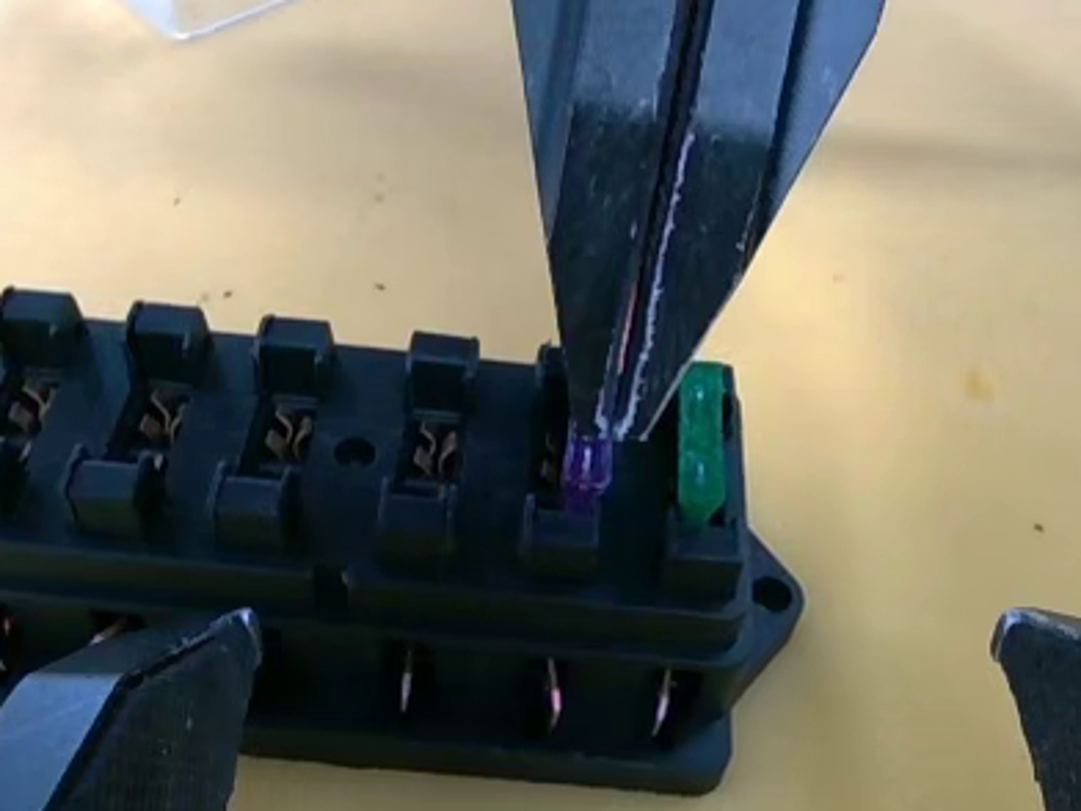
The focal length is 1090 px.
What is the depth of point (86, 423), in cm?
12.6
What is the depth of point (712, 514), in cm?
11.5
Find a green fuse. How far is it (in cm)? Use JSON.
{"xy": [704, 412], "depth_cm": 12.3}
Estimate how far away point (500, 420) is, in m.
0.13
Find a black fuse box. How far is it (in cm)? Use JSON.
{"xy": [153, 467], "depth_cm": 11.6}
